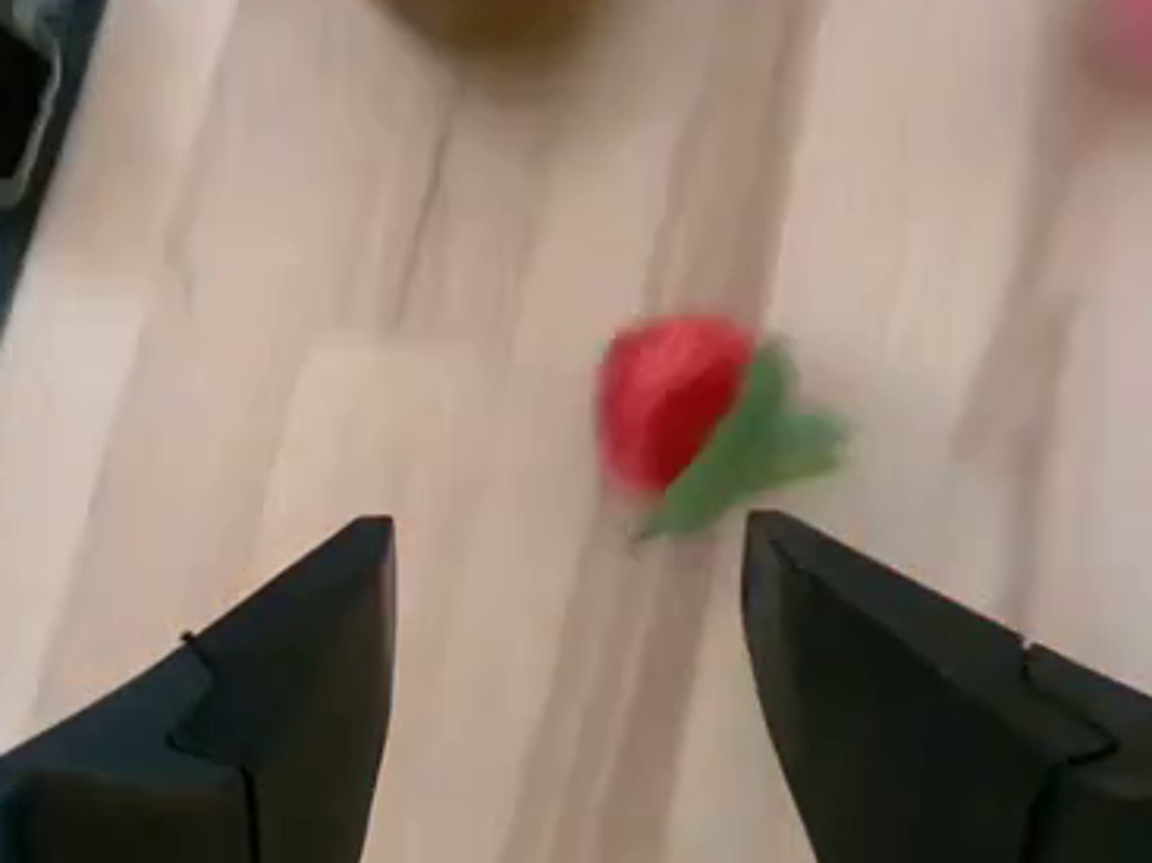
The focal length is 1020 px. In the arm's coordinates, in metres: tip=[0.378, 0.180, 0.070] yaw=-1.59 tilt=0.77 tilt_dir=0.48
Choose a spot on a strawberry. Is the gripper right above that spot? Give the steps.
Strawberry: at (685, 409)
Going straight down, the gripper lands at: (711, 607)
Offset right in the image ≈ 0.003 m
Offset up in the image ≈ 0.028 m
Image right, in the arm's axes = (cos(yaw), sin(yaw)) = (cos(-1.59), sin(-1.59)) = (-0.019, -1.000)
Image up, in the arm's axes = (-sin(yaw), cos(yaw)) = (1.000, -0.019)
Move = offset right * image right + offset up * image up = 0.003 * (-0.019, -1.000) + 0.028 * (1.000, -0.019) = (0.028, -0.004) m
Goal = tip + move = (0.378, 0.180) + (0.028, -0.004) = (0.406, 0.176) m
Length of the move = sqrt(0.028^2 + (-0.004)^2) = 0.028 m
Lined up (within 0.02 m)? 0.028 >= 0.02, so no
